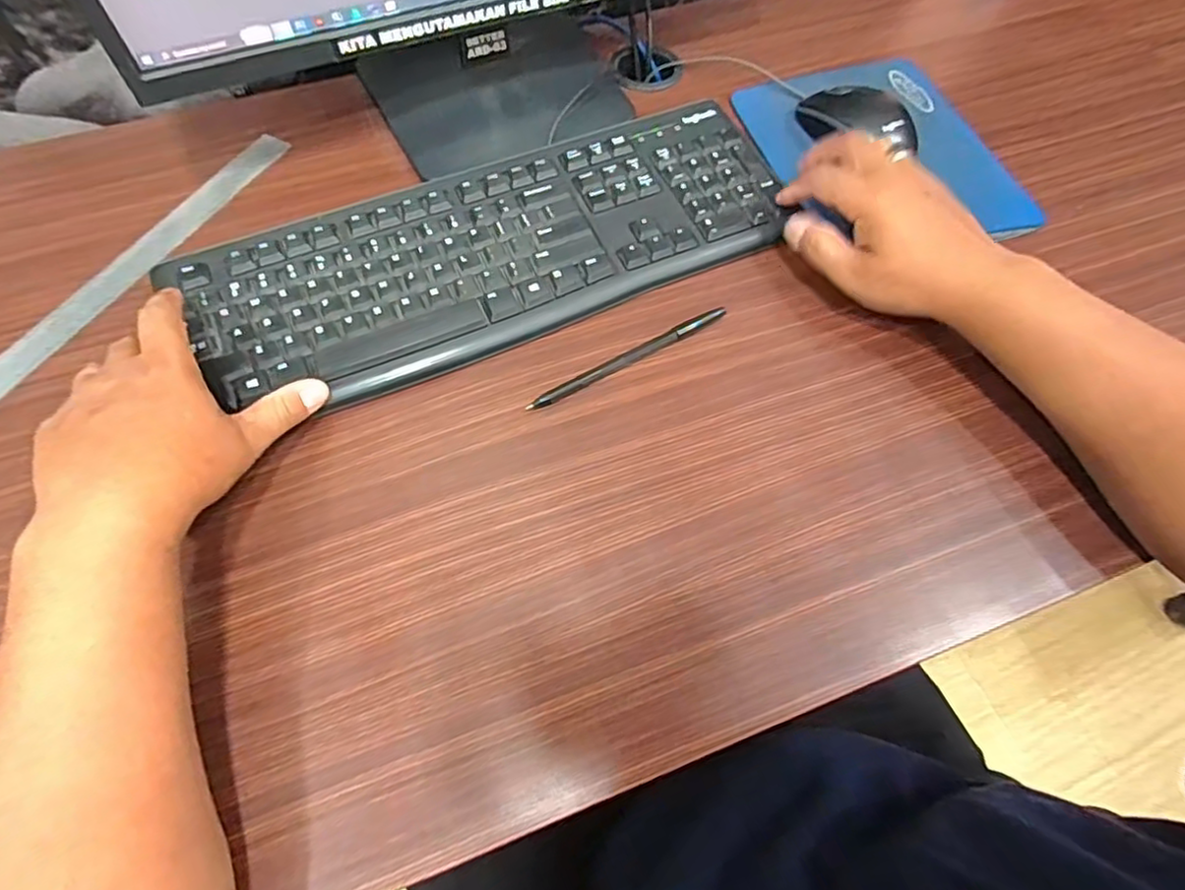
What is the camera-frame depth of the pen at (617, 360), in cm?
41.8
